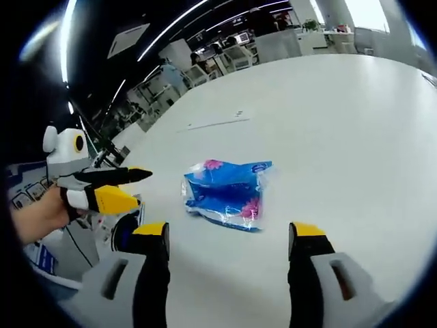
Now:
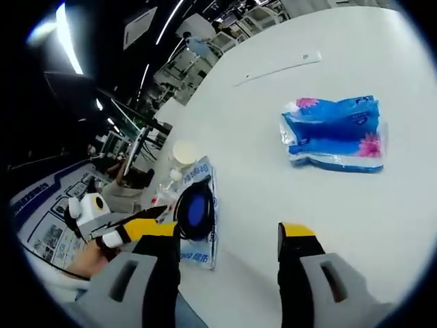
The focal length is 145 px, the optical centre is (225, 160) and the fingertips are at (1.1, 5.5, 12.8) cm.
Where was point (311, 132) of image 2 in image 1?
[206, 191]
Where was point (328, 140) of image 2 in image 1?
[218, 199]
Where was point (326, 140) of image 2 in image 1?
[216, 199]
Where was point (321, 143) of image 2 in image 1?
[211, 202]
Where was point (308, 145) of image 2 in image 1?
[201, 202]
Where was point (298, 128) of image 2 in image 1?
[196, 187]
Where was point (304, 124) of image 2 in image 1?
[198, 186]
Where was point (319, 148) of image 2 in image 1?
[209, 206]
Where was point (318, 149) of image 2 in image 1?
[207, 207]
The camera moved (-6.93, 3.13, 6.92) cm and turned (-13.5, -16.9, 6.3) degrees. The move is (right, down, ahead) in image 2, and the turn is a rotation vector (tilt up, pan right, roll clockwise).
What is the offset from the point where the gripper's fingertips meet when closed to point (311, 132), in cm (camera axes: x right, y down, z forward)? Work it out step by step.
Match in image 1: (206, 191)
Lens distortion: too large to triangulate
Depth ~ 15.5 cm
Right of the camera ~ 10.6 cm
Down from the camera ~ -3.4 cm
From the fingertips = (right, down, depth) - fingertips = (10.6, -3.4, 15.5) - (1.1, 5.5, 12.8) = (9.5, -8.9, 2.7) cm
Would the fingertips close on that exact spot? no
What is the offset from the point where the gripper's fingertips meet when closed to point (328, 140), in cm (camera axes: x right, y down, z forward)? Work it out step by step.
Match in image 1: (218, 199)
Lens distortion: too large to triangulate
Depth ~ 14.3 cm
Right of the camera ~ 12.6 cm
Down from the camera ~ -2.4 cm
From the fingertips = (right, down, depth) - fingertips = (12.6, -2.4, 14.3) - (1.1, 5.5, 12.8) = (11.5, -7.9, 1.5) cm
Would the fingertips close on that exact spot? no
